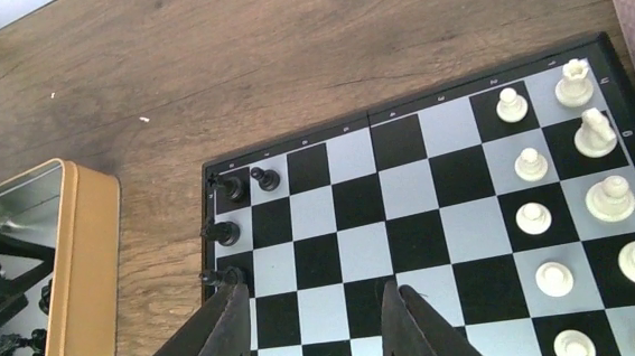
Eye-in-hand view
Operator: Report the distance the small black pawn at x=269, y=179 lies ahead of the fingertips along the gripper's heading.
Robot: ~19.4 cm
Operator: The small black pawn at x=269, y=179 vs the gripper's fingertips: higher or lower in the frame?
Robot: higher
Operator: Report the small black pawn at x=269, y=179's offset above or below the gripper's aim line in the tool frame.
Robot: 7.2 cm down
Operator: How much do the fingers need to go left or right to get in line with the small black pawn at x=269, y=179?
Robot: 3.1 cm to the left
